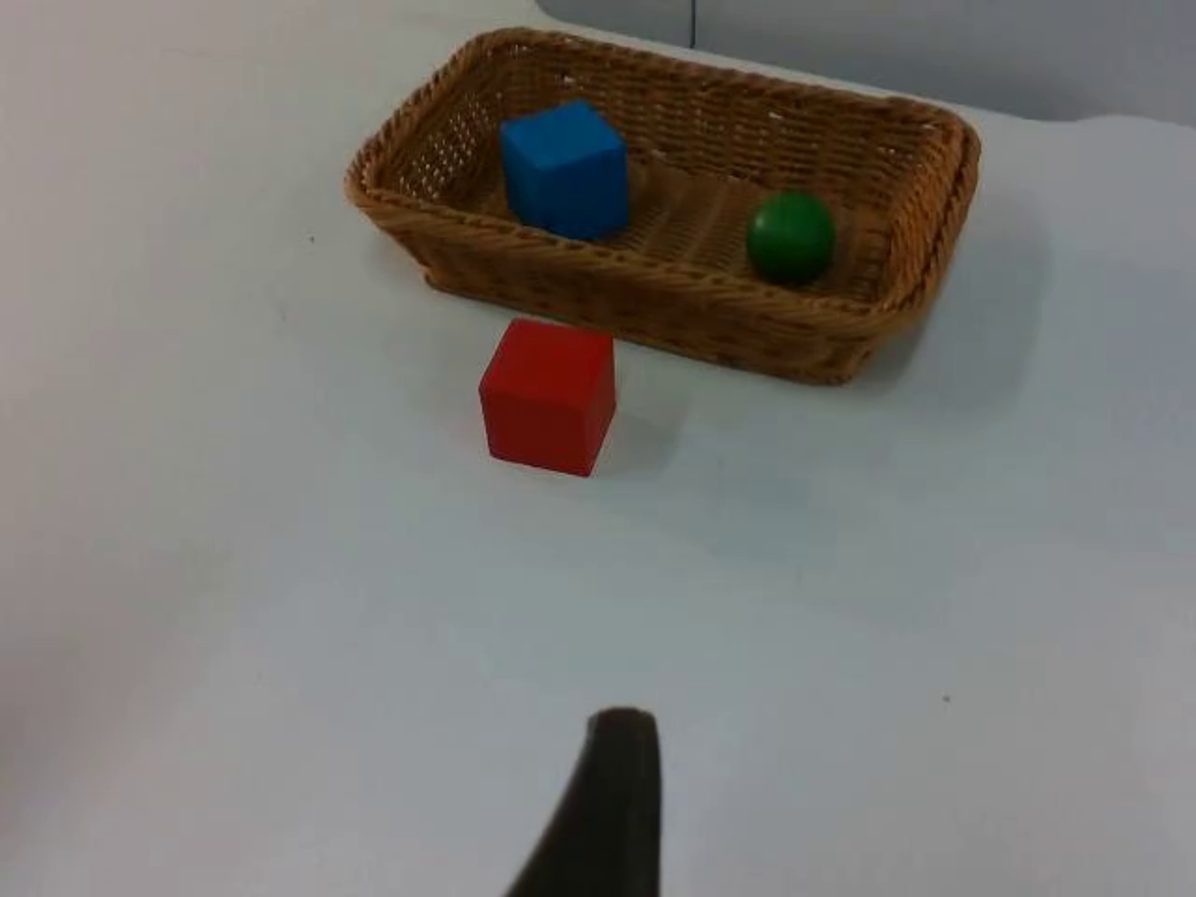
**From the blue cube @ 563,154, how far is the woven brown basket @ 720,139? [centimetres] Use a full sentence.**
Taking depth into account, the blue cube @ 563,154 and the woven brown basket @ 720,139 are 11.3 cm apart.

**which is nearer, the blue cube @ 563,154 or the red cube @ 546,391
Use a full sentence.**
When the blue cube @ 563,154 and the red cube @ 546,391 are compared by distance to the camera, the closer is the red cube.

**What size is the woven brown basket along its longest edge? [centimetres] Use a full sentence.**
Taking its longest dimension, the woven brown basket measures about 29.4 cm.

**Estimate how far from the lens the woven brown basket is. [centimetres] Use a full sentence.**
In this image, the depth of the woven brown basket is roughly 64.1 cm.

